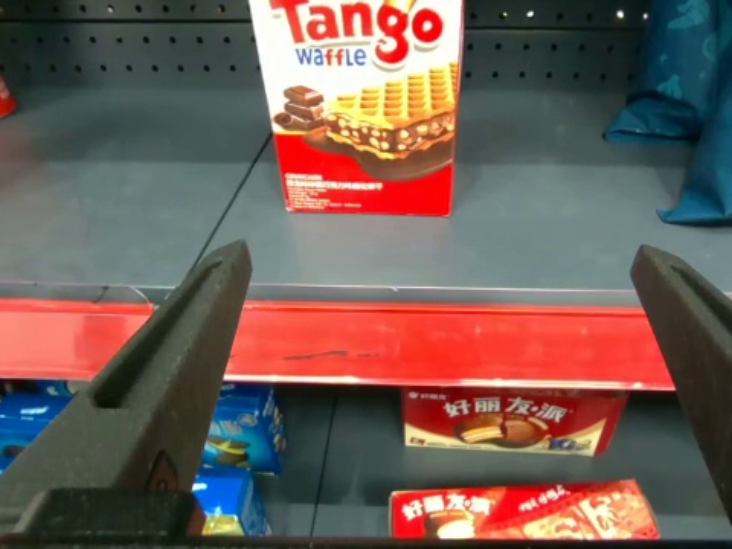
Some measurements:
Query: How far is pixel (494, 150) from where the picture was taken? A rough figure will do. Spell it out.
Result: thirty-eight centimetres
Query: Please estimate how far pixel (494, 150) lies from pixel (571, 113). A rough figure will do. Spell it out.
Result: eleven centimetres
Query: What's the camera depth reading for pixel (471, 54)? A rough figure will do. Spell it out.
Result: forty-eight centimetres
Query: Guess how far pixel (571, 113) is from the lens. A rough figure will do. Spell it out.
Result: forty-three centimetres
Query: Camera-to-pixel (217, 31) range? A rough figure will do. Spell it out.
Result: forty-nine centimetres
Query: At what distance from the camera does pixel (528, 227) appear? A rough figure will do. Spell it out.
Result: twenty-nine centimetres
Query: I'd like to know which is nearer the camera: pixel (642, 273) or pixel (613, 348).
Result: pixel (642, 273)
Query: Estimate the true distance between pixel (528, 227) and pixel (613, 348). A rough figure will do. Spell it out.
Result: nine centimetres
